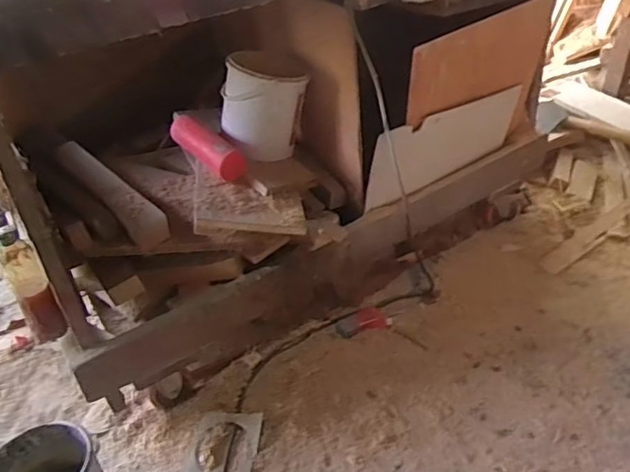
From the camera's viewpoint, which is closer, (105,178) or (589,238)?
(105,178)

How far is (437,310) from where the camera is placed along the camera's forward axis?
1348 mm

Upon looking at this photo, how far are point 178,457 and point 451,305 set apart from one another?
0.718 m

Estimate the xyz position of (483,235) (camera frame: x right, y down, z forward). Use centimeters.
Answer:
(47.3, -0.2, 156.0)

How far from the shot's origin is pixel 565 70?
7.816 feet

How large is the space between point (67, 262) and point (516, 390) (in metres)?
0.922

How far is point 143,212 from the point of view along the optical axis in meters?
1.066

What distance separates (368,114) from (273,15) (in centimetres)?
41.5

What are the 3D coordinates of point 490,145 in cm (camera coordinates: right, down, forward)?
(44.5, -23.1, 140.7)

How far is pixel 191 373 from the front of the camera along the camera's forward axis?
1.198 metres

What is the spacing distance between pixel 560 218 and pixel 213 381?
106.3 cm

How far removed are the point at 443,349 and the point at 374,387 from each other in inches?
7.38

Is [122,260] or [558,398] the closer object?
[122,260]

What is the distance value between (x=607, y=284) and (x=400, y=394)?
628 mm

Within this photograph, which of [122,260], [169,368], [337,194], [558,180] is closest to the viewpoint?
[122,260]

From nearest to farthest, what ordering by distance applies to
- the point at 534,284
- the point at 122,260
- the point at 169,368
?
the point at 122,260 < the point at 169,368 < the point at 534,284

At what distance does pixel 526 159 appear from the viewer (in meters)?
1.562

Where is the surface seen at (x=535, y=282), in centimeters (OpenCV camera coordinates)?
(56.6, 11.8, 142.5)

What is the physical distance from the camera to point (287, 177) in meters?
1.190

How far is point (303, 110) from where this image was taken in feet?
4.152

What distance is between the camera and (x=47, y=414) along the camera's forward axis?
1.208 meters

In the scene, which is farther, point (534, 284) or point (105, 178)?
point (534, 284)

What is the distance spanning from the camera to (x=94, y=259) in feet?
3.330
